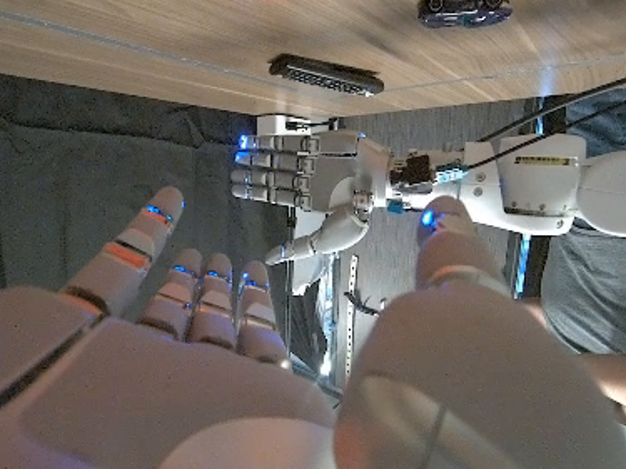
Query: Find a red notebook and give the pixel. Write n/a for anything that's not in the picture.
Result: n/a
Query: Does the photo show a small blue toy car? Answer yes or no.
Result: Yes.
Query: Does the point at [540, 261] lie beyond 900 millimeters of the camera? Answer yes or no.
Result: Yes.
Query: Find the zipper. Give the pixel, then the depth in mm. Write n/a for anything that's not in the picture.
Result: n/a
